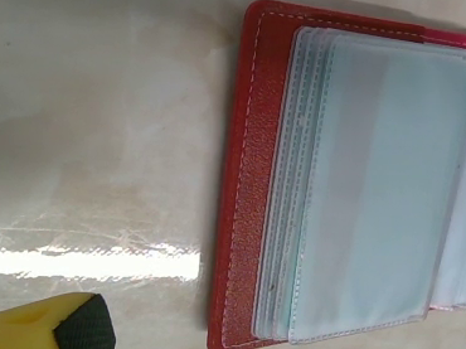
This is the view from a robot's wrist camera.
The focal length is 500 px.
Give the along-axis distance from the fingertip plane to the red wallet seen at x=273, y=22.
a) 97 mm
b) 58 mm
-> b
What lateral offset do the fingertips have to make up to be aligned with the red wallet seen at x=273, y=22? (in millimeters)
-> Left 9 mm
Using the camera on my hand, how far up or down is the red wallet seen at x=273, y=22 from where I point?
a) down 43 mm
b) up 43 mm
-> b
